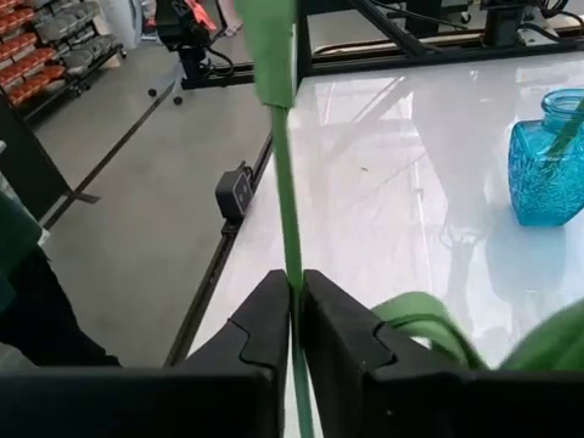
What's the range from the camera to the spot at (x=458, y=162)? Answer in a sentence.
Seen from the camera, the spot at (x=458, y=162) lies at a depth of 530 mm.

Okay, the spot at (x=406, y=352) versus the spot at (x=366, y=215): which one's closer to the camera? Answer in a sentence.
From the camera's viewpoint, the closer of the spot at (x=406, y=352) and the spot at (x=366, y=215) is the spot at (x=406, y=352).

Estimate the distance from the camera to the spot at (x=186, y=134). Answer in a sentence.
The depth at the spot at (x=186, y=134) is 2772 mm.

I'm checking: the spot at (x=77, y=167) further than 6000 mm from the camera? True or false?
False

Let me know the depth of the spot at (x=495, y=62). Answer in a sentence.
The depth of the spot at (x=495, y=62) is 728 mm.

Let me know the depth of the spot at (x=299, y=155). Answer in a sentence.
As far as I can tell, the spot at (x=299, y=155) is 603 mm from the camera.

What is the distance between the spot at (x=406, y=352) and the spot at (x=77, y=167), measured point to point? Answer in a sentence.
The vector from the spot at (x=406, y=352) to the spot at (x=77, y=167) has a length of 3060 mm.

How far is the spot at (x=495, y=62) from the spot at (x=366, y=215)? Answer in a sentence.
The estimated distance from the spot at (x=366, y=215) to the spot at (x=495, y=62) is 458 mm.

